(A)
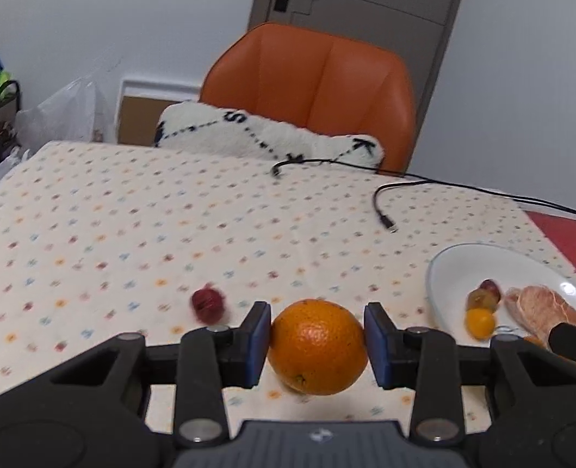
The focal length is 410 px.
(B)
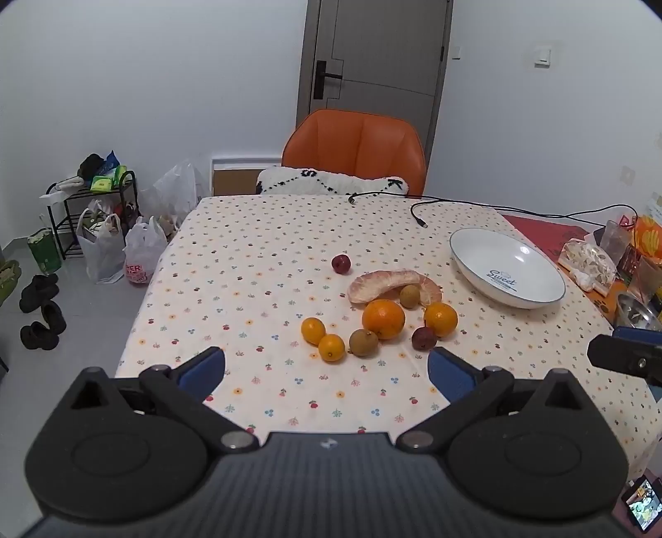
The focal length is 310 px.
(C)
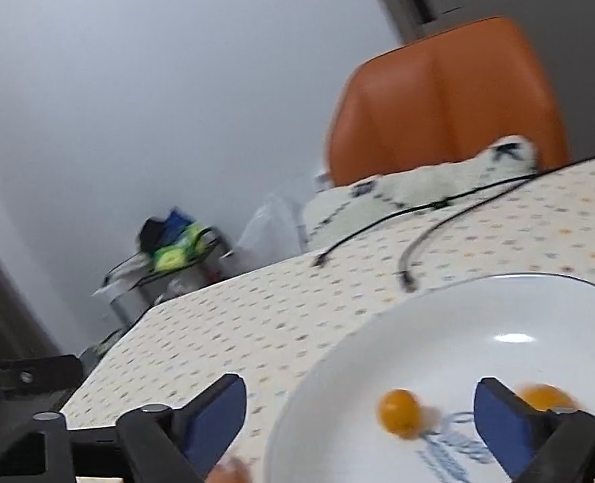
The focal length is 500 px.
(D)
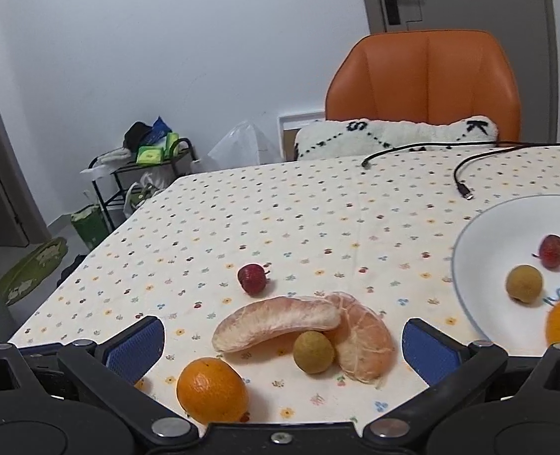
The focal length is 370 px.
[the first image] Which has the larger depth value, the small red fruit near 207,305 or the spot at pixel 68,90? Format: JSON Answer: {"answer": "spot at pixel 68,90"}
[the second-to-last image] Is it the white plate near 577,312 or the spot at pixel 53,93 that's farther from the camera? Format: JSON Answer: {"answer": "spot at pixel 53,93"}
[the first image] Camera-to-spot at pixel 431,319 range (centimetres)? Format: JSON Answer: {"answer_cm": 31.8}
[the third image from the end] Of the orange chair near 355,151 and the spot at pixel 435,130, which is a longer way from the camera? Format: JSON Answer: {"answer": "spot at pixel 435,130"}
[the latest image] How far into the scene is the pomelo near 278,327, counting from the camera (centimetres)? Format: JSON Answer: {"answer_cm": 22.8}
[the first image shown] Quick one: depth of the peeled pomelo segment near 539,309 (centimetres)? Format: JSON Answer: {"answer_cm": 20.9}
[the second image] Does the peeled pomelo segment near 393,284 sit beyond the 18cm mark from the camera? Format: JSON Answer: {"answer": true}
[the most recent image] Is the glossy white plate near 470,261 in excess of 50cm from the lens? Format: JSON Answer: {"answer": false}
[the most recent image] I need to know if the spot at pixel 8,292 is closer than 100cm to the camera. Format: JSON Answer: {"answer": false}
